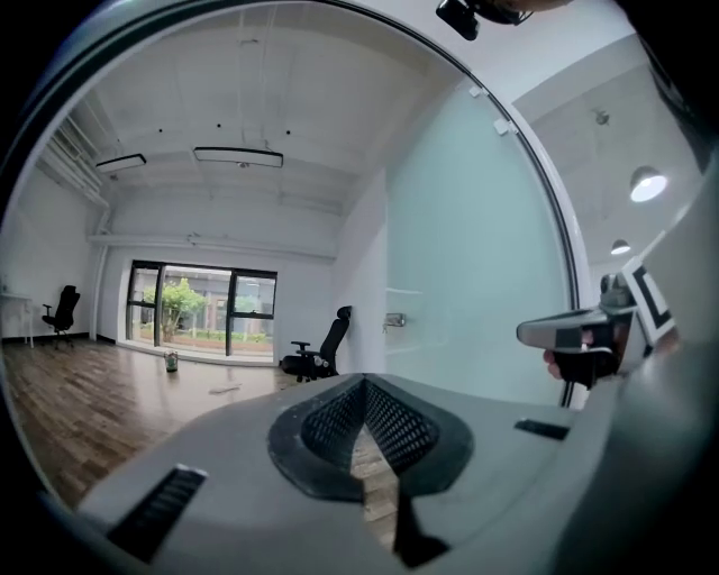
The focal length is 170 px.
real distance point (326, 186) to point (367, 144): 1.13 metres
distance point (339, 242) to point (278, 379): 2.45 metres
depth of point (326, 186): 2.89 metres
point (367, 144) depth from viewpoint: 2.09 metres
